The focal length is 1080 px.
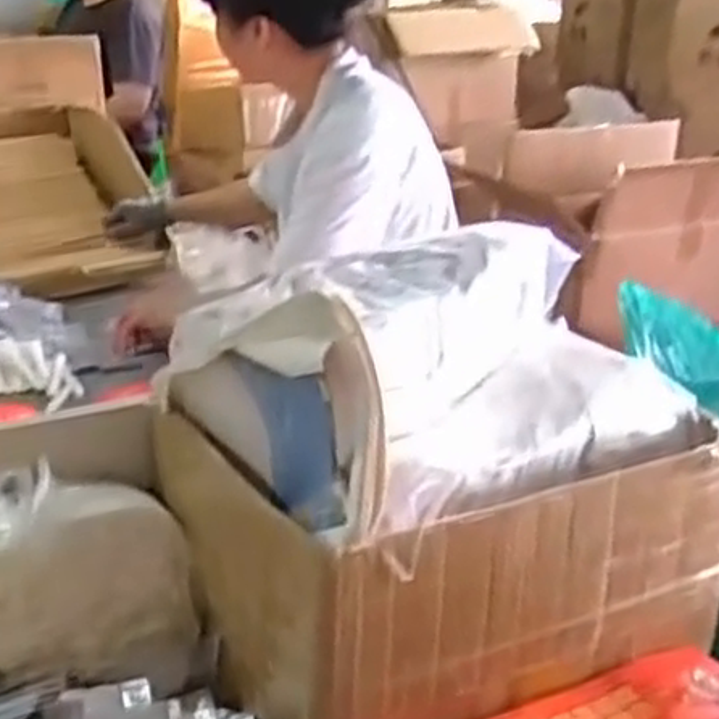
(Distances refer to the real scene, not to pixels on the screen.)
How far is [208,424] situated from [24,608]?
202mm

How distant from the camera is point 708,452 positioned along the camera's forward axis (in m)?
0.864

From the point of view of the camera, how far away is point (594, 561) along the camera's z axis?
829mm

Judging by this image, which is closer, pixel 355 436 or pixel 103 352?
pixel 355 436

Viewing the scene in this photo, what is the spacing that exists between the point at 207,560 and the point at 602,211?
1.365 meters

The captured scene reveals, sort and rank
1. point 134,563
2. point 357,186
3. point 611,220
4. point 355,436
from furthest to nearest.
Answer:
point 611,220 → point 357,186 → point 134,563 → point 355,436

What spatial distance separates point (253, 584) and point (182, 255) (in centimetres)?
146.8

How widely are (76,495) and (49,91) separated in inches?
58.98

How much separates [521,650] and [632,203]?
4.452 ft

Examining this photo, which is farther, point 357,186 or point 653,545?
point 357,186

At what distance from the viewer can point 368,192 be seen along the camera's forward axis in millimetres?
1430

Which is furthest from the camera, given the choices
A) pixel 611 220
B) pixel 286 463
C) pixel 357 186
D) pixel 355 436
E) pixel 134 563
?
pixel 611 220

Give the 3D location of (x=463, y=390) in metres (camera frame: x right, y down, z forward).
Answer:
(0.085, 0.026, 0.893)

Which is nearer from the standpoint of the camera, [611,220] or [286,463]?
[286,463]

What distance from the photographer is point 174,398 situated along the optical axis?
0.872m

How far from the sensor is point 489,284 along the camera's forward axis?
2.973 feet

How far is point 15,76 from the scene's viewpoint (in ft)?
7.061

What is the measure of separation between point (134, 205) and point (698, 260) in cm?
113.5

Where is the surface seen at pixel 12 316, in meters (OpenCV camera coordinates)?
(-0.517, -0.064, 1.587)

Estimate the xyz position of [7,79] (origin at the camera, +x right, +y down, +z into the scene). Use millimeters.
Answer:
(-708, -563, 2147)

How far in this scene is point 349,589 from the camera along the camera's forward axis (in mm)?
711

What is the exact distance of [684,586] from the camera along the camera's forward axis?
895mm

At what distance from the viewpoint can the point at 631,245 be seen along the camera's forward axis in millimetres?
2082
